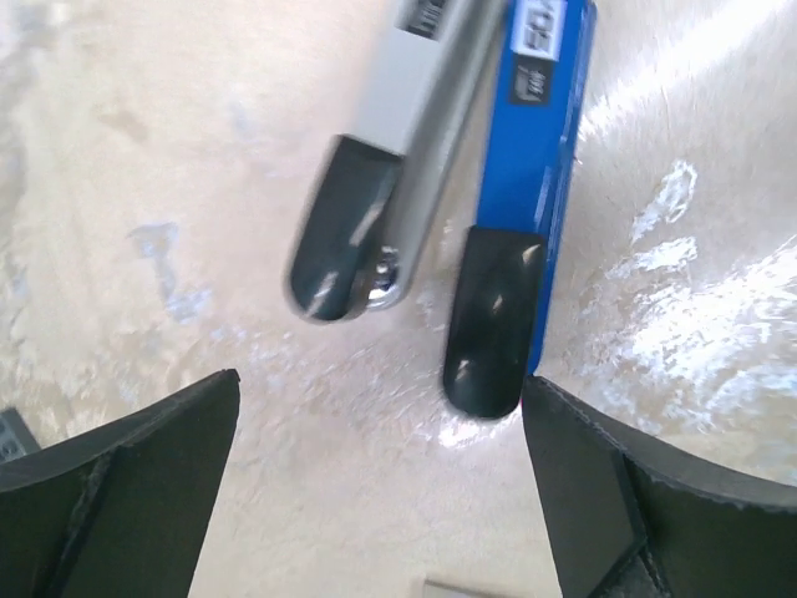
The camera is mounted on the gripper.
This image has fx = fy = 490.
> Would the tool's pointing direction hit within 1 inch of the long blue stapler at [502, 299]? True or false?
false
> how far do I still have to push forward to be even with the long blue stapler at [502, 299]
Still 2.0 centimetres.
